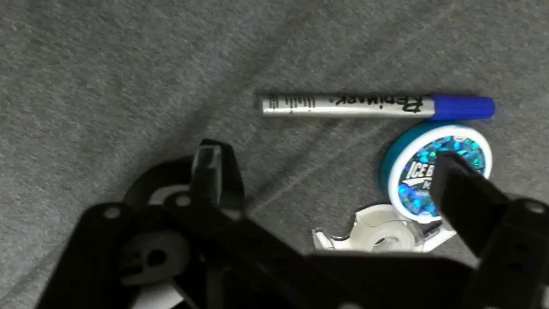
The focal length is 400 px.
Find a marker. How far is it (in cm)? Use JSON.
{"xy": [437, 107], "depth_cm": 26.4}
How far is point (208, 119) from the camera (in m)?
0.26
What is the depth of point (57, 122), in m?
0.24
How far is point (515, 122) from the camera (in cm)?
29.8
